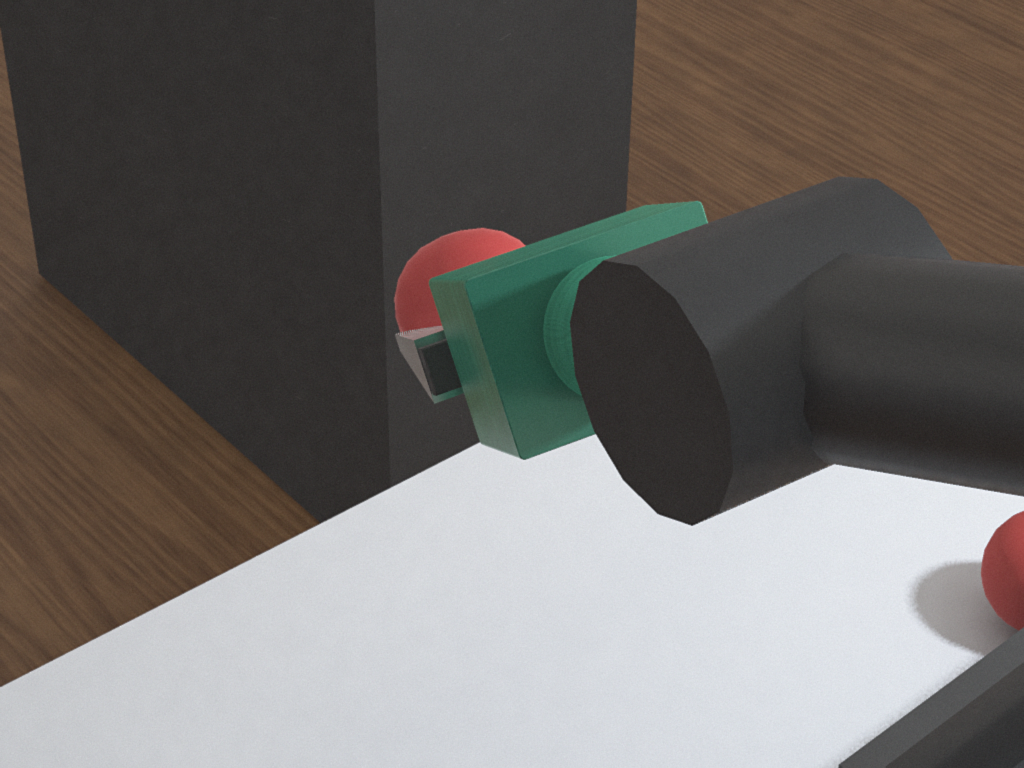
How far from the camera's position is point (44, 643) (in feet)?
6.75

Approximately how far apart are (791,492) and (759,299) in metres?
0.58

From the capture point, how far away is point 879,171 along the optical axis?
9.140ft

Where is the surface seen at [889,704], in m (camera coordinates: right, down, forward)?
(0.169, 0.144, 0.925)

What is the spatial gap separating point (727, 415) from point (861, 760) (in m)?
0.38

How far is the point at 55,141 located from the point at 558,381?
6.041ft

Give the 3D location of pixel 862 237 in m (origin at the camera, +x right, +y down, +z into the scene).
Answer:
(0.082, -0.034, 0.485)

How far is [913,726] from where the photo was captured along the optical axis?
2.668 feet

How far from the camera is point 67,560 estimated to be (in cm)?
215.6

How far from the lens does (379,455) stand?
2.03 meters

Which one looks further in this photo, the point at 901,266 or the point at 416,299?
the point at 416,299

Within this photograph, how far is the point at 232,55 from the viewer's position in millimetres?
1947

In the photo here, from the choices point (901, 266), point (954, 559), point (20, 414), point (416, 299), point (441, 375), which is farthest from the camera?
point (20, 414)

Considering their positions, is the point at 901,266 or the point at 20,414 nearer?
the point at 901,266

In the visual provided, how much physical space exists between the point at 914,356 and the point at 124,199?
6.248 feet

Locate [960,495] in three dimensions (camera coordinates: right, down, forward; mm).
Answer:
(226, 56, 1040)

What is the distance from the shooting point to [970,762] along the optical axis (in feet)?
2.81

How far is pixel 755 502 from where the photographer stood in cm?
103.4

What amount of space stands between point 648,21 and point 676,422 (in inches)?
106.47

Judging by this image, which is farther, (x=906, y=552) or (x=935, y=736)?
(x=906, y=552)

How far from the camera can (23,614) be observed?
2.09 meters

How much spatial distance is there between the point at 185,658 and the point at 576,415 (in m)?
0.38

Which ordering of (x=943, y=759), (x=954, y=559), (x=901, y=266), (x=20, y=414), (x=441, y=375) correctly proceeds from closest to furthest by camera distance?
(x=901, y=266), (x=441, y=375), (x=943, y=759), (x=954, y=559), (x=20, y=414)
